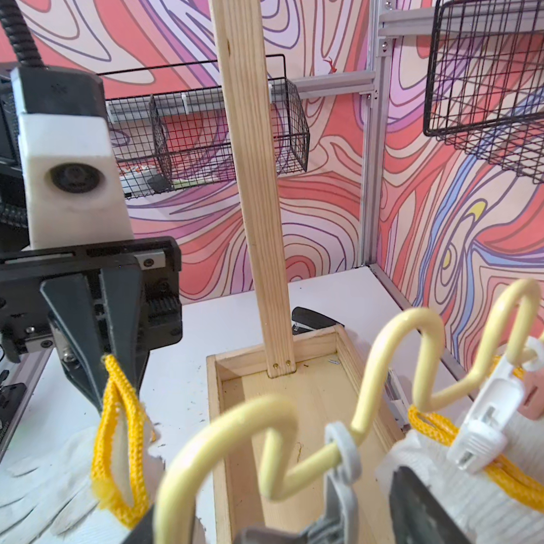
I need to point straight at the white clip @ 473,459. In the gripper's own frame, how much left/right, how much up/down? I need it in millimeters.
right: 85, down: 53
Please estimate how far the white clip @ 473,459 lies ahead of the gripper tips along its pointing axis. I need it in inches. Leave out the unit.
2.0
